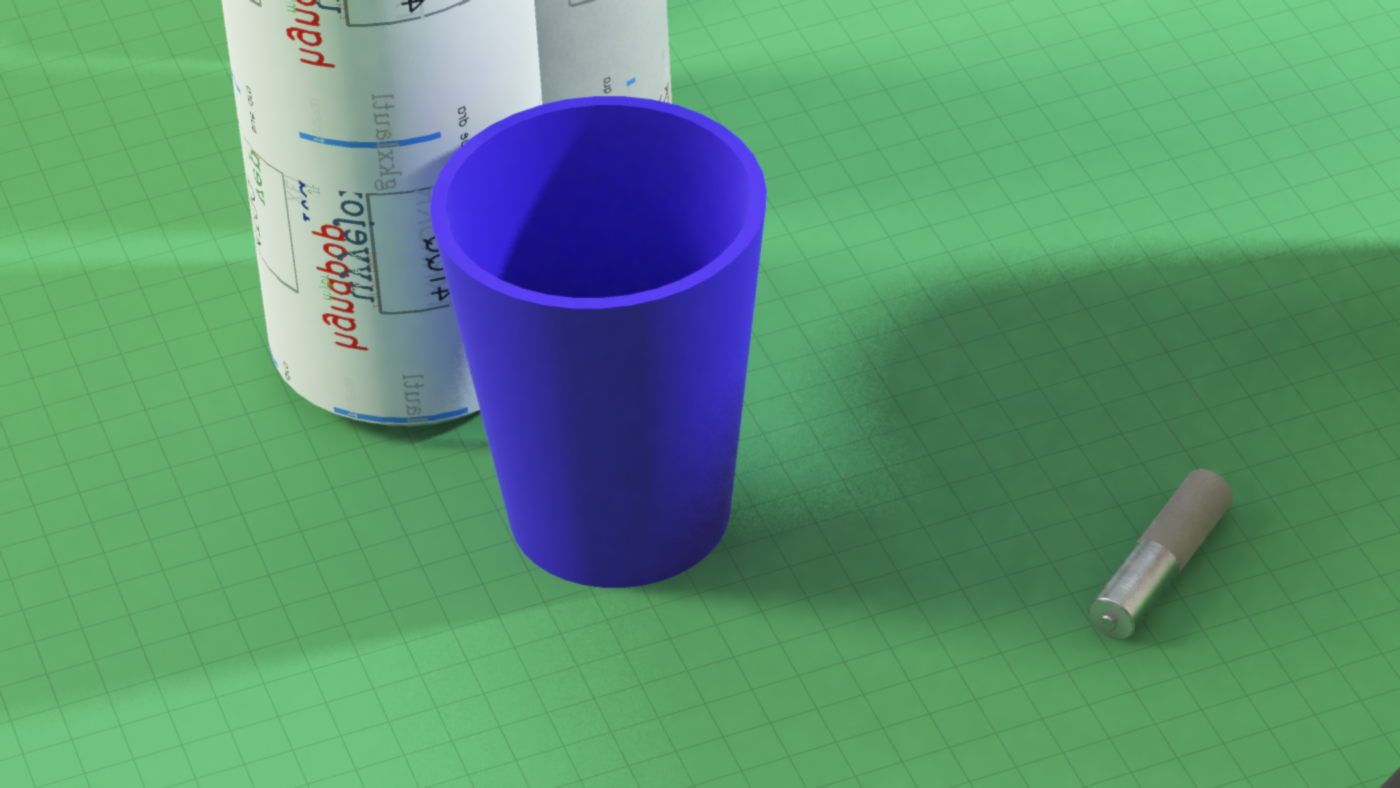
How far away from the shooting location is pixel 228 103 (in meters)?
1.010

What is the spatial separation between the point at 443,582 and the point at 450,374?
4.7 centimetres

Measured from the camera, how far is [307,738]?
85.6cm

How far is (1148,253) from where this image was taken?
957mm

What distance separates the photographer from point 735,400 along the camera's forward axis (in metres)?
0.866

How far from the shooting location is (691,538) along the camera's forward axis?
0.882 metres

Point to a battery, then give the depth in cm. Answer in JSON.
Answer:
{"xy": [1160, 554], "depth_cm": 87.2}

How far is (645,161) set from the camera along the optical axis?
0.875 m

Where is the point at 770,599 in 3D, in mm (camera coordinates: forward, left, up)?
(881, -14, -42)

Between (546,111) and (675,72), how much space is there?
0.485ft

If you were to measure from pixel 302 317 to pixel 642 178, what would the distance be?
8.1 centimetres

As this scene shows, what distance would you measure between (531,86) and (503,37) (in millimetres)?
22

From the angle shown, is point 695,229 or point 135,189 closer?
point 695,229

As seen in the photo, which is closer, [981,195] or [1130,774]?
[1130,774]

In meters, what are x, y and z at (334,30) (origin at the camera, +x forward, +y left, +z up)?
(0.848, 0.071, 0.071)

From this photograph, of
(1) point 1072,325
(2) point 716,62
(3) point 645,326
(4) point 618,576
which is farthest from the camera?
(2) point 716,62

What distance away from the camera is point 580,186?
34.61 inches

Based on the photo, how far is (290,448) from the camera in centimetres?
92.0
